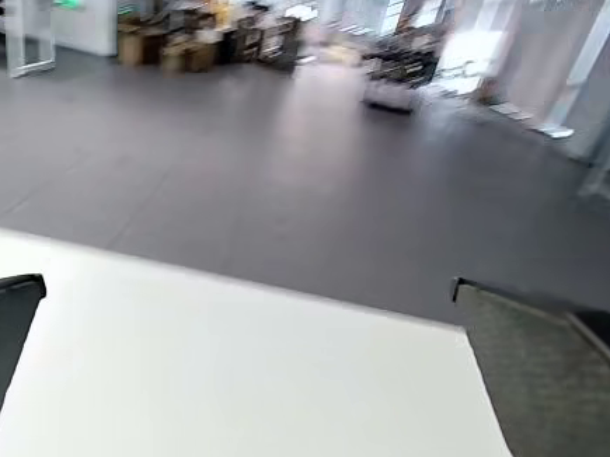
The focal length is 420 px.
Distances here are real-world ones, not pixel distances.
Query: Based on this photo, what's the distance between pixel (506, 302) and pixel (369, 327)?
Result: 35.3 centimeters.
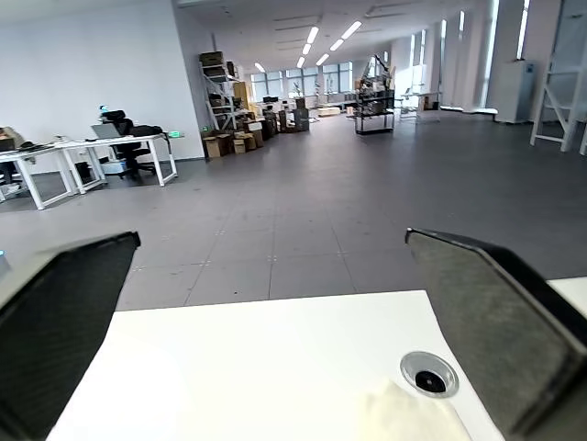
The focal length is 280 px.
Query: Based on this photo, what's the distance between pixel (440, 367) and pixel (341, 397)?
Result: 12.8 centimeters.
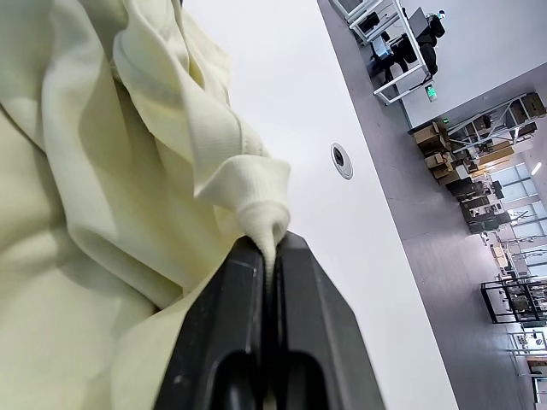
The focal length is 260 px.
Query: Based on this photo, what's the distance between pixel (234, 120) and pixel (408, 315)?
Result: 39.0 centimeters.
